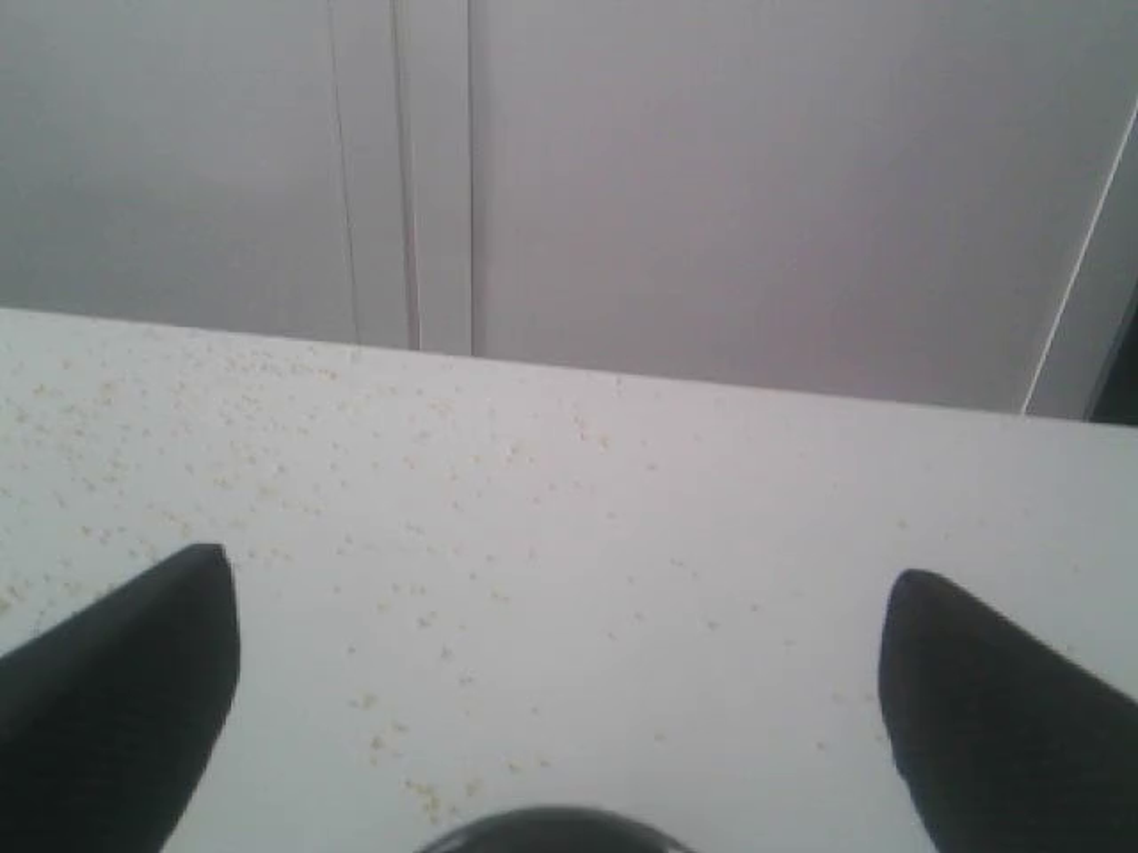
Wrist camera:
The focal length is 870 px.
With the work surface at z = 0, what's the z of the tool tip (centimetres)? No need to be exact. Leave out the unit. 12
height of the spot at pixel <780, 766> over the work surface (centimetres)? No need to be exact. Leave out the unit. 0
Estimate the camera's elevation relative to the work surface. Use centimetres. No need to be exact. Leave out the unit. 21
